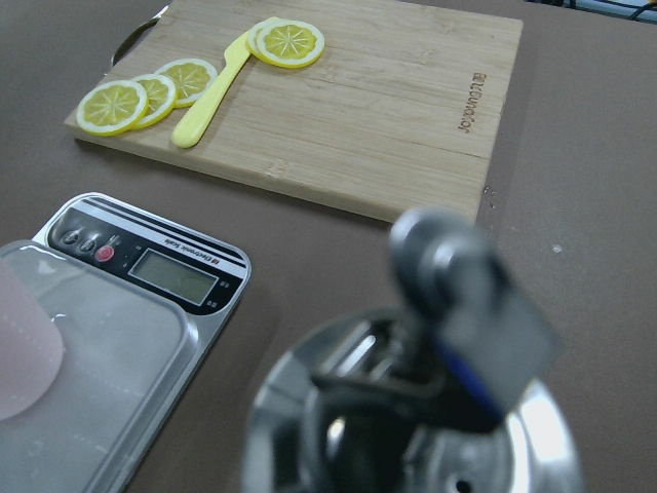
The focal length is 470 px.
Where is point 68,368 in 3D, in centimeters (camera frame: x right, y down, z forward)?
(-13.7, 6.4, 24.8)

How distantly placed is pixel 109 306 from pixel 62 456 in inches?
3.08

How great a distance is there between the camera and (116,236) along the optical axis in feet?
1.021

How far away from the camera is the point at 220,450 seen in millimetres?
258

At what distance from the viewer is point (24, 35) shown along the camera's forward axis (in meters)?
0.475

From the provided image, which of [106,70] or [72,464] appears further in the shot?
[106,70]

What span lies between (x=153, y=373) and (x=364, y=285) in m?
0.136

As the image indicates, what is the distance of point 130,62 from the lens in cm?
41.5

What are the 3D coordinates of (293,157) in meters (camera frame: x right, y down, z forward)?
(-0.027, -0.064, 0.348)

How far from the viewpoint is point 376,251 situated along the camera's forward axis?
12.63 inches

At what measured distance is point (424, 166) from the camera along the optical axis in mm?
337

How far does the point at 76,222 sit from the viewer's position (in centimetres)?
31.9

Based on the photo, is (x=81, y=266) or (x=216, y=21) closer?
(x=81, y=266)

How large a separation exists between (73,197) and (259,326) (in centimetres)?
18.4

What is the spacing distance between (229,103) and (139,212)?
11.9 centimetres

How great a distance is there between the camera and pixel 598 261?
1.016 ft

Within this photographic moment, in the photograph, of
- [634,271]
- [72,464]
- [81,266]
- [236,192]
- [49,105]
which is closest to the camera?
[72,464]

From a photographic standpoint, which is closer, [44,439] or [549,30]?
[44,439]

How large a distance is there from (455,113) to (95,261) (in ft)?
0.904

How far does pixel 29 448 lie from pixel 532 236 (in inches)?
12.38

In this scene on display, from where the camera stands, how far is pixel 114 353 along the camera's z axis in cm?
25.1

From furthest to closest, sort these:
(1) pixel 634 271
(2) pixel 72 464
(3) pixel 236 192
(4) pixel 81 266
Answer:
(3) pixel 236 192 > (1) pixel 634 271 > (4) pixel 81 266 > (2) pixel 72 464

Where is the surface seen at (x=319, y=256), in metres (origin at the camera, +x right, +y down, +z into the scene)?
(-0.007, 0.008, 0.321)
